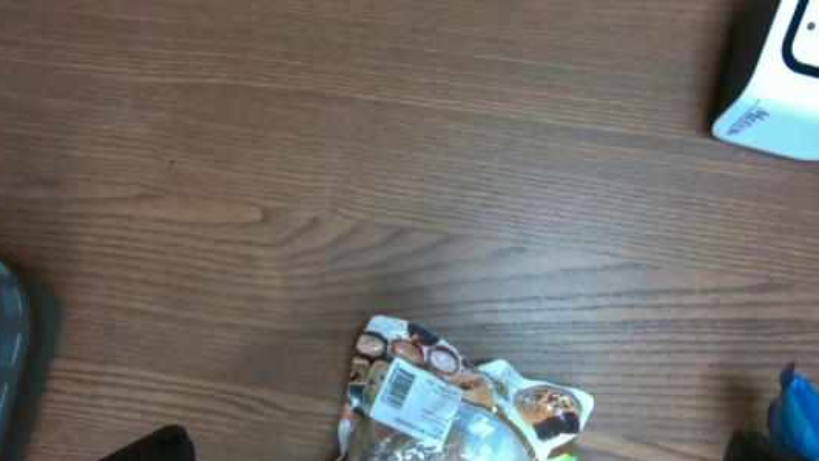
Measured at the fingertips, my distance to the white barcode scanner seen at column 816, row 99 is 33.5 cm.
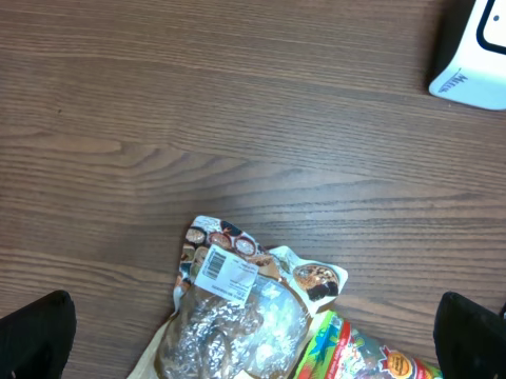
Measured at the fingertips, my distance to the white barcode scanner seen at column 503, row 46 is 34.1 cm.
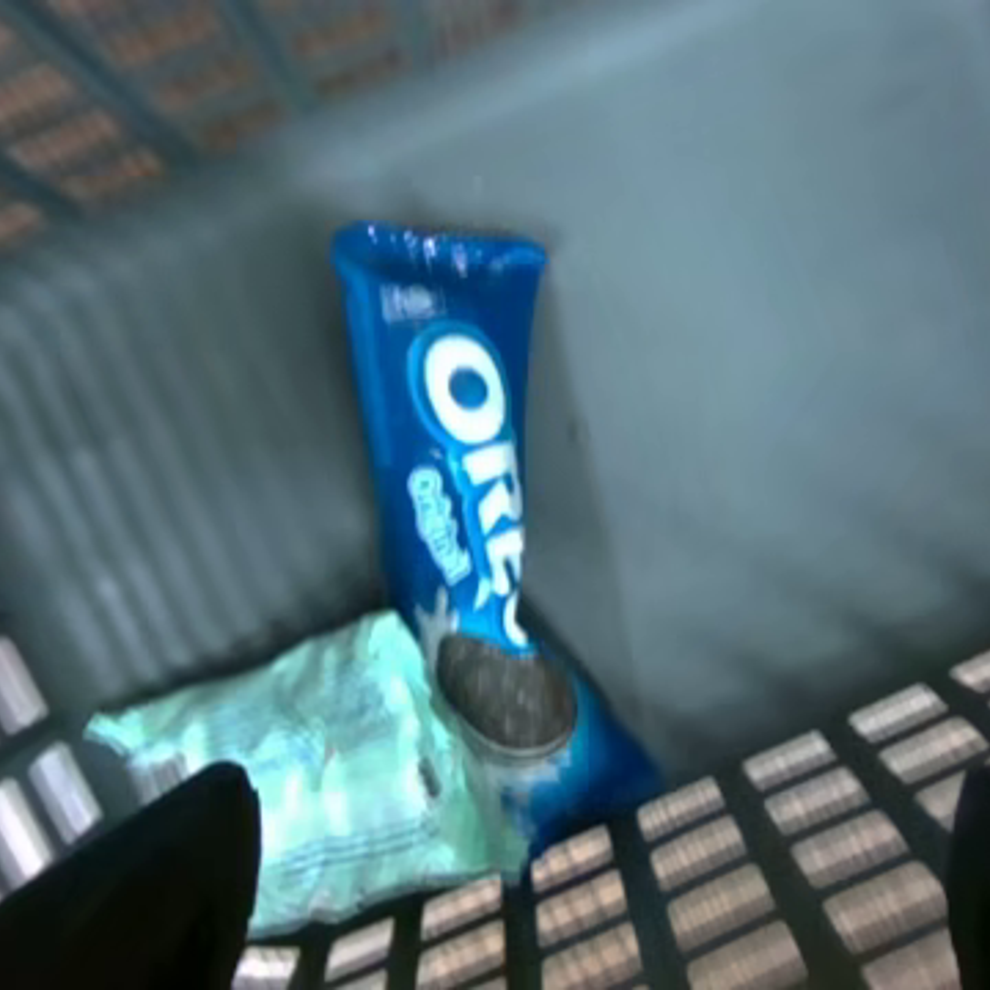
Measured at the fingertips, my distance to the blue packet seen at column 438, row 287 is 18.3 cm.
